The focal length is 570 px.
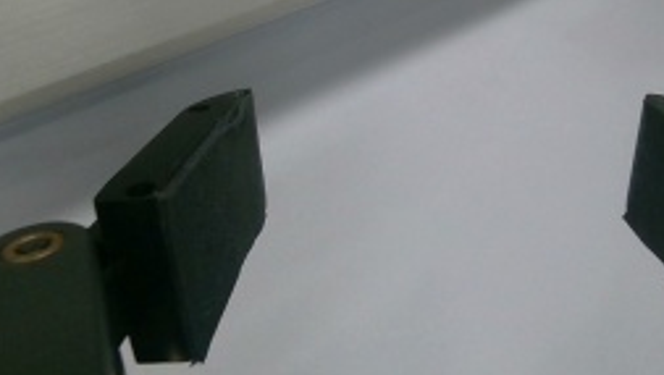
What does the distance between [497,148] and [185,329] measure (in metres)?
0.20

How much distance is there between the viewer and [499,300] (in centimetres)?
22.2

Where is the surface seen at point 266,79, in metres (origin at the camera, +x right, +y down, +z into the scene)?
(-0.028, -0.047, 0.250)

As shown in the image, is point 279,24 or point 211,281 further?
point 279,24

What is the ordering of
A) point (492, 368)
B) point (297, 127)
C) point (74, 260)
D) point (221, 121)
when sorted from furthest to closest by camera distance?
point (297, 127)
point (492, 368)
point (221, 121)
point (74, 260)

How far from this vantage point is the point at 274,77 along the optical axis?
0.25 meters

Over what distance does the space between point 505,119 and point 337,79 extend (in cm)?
8.2

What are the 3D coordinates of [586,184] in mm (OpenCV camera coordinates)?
(119, -1, 254)

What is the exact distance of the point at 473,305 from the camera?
21.8 cm

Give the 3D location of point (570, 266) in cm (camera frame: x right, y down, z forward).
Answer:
(10.1, 3.4, 23.3)

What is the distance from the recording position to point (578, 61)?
29.0 cm

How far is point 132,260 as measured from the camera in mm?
80

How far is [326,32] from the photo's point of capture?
0.27m

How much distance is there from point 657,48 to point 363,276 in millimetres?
232

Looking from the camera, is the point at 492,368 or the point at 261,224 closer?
the point at 261,224

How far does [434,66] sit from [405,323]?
0.12 m

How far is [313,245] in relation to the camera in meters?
0.22

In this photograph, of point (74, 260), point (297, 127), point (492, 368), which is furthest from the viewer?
point (297, 127)

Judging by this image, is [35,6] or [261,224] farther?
[35,6]

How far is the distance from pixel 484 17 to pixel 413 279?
153 millimetres

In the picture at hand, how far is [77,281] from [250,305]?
13.9cm

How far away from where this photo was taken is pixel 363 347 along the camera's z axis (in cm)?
20.4

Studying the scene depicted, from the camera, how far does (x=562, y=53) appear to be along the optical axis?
29.0 cm
